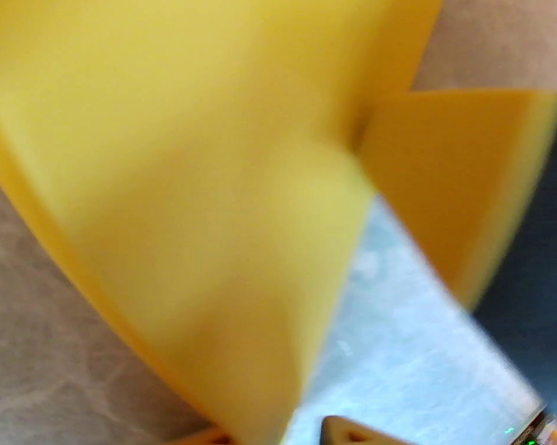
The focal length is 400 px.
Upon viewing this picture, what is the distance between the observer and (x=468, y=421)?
175 millimetres

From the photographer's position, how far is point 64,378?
62mm

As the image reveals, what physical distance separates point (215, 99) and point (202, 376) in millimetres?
54

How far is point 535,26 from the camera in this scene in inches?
4.16

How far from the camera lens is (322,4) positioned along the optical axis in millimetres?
63

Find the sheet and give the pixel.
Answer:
(166,121)

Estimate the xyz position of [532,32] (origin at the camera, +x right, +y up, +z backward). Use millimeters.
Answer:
(91, 69, -105)

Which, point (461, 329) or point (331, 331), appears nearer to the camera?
point (331, 331)

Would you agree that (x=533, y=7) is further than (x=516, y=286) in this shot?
Yes

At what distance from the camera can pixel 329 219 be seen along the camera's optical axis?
0.08 metres

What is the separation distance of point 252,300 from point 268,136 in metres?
0.03

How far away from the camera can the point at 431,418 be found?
14.5 centimetres

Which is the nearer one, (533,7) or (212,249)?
(212,249)

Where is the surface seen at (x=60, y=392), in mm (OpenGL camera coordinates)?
(-42, -33, -62)

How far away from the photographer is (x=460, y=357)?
0.14 m

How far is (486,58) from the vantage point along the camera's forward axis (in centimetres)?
9.4

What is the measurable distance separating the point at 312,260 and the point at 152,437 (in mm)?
54

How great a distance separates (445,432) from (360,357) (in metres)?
0.11
